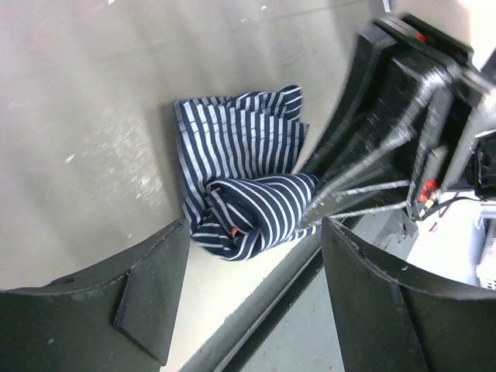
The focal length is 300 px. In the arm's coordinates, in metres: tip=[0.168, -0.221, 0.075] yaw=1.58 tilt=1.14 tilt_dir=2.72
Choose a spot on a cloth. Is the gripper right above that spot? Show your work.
Cloth: pixel (240, 143)
Spot straight below the gripper: (226, 224)
Gap right in the image ≈ 0.026 m
Gap up in the image ≈ 0.054 m
Image right, in the arm's axes = (cos(yaw), sin(yaw)) = (cos(1.58), sin(1.58)) = (-0.009, 1.000)
Image up, in the arm's axes = (-sin(yaw), cos(yaw)) = (-1.000, -0.009)
Move = gap right · image right + gap up · image up = 0.026 · (-0.009, 1.000) + 0.054 · (-1.000, -0.009) = (-0.054, 0.026) m
Goal = tip + move = (0.168, -0.221) + (-0.054, 0.026) = (0.114, -0.195) m
Distance to move = √((-0.054)² + 0.026²) = 0.060 m
Lined up (within 0.02 m)? 0.060 ≥ 0.02, so no
